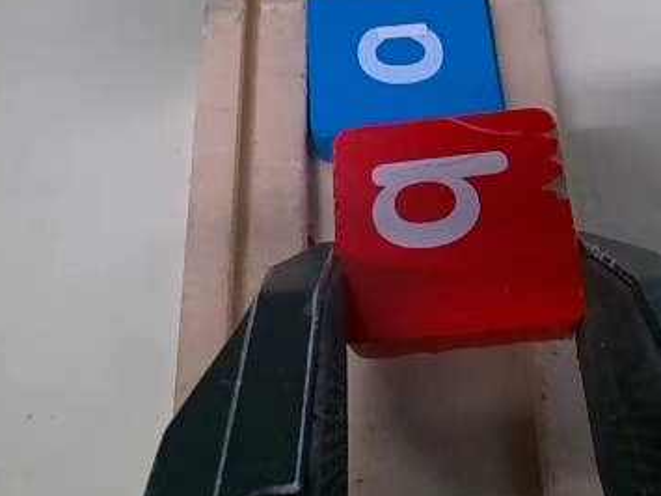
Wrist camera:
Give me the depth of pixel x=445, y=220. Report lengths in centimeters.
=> That's 9.5 cm.
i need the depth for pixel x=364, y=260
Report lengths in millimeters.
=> The depth is 94 mm.
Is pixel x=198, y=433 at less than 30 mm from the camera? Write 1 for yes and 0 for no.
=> 0
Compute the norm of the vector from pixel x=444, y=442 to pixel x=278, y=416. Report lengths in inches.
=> Looks like 1.8 in.
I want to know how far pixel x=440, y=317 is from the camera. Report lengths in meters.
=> The depth is 0.089 m.
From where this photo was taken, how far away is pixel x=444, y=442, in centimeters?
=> The depth is 10.4 cm.
